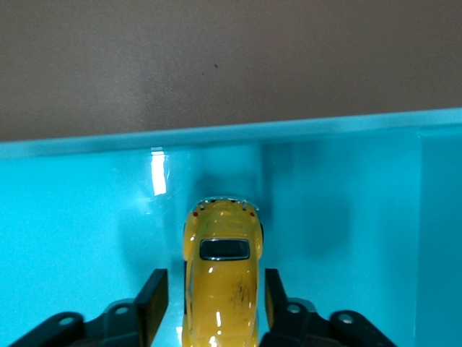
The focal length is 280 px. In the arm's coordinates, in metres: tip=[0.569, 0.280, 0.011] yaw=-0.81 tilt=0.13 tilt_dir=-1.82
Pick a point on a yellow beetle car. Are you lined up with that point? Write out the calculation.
Yellow beetle car: at (221, 277)
Going straight down, the gripper lands at: (215, 282)
Gap right in the image ≈ 0.003 m
Gap up in the image ≈ 0.016 m
Image right, in the arm's axes = (cos(yaw), sin(yaw)) = (cos(-0.81), sin(-0.81)) = (0.689, -0.724)
Image up, in the arm's axes = (-sin(yaw), cos(yaw)) = (0.724, 0.689)
Move = gap right * image right + gap up * image up = 0.003 * (0.689, -0.724) + 0.016 * (0.724, 0.689) = (0.014, 0.009) m
Goal = tip + move = (0.569, 0.280) + (0.014, 0.009) = (0.583, 0.289) m
Distance to move = sqrt(0.014^2 + 0.009^2) = 0.017 m
Lined up (within 0.02 m)? 0.017 < 0.02, so yes
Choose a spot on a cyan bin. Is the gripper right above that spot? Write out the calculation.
Cyan bin: at (80, 217)
Going straight down, the gripper lands at: (215, 282)
Gap right in the image ≈ -0.082 m
Gap up in the image ≈ 0.038 m
Image right, in the arm's axes = (cos(yaw), sin(yaw)) = (cos(-0.81), sin(-0.81)) = (0.689, -0.724)
Image up, in the arm's axes = (-sin(yaw), cos(yaw)) = (0.724, 0.689)
Move = gap right * image right + gap up * image up = -0.082 * (0.689, -0.724) + 0.038 * (0.724, 0.689) = (-0.029, 0.086) m
Goal = tip + move = (0.569, 0.280) + (-0.029, 0.086) = (0.540, 0.366) m
Distance to move = sqrt((-0.029)^2 + 0.086^2) = 0.091 m
Lined up (within 0.02 m)? 0.091 >= 0.02, so no
